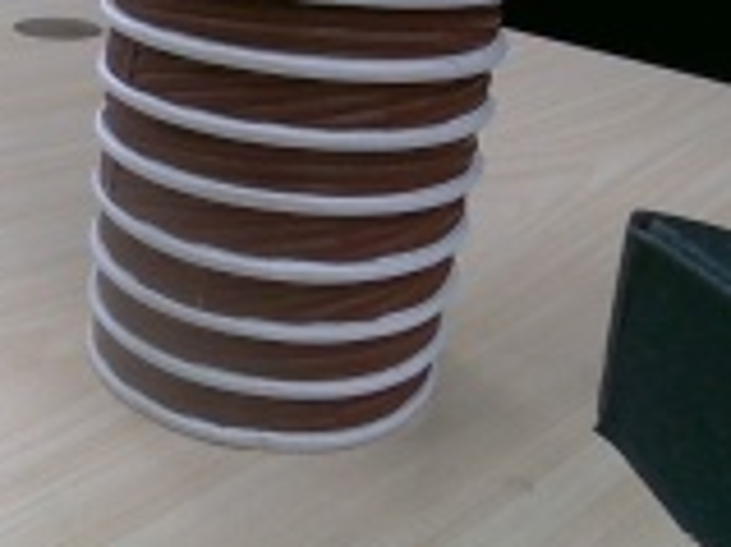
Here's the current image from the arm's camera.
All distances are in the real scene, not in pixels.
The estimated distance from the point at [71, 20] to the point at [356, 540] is 41.9 cm.
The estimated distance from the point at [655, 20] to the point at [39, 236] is 60.9 cm.
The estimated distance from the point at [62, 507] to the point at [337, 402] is 6.3 cm.
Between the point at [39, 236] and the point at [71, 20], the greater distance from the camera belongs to the point at [71, 20].
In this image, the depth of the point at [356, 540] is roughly 20.2 cm.
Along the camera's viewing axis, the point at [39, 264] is 27.9 cm out.
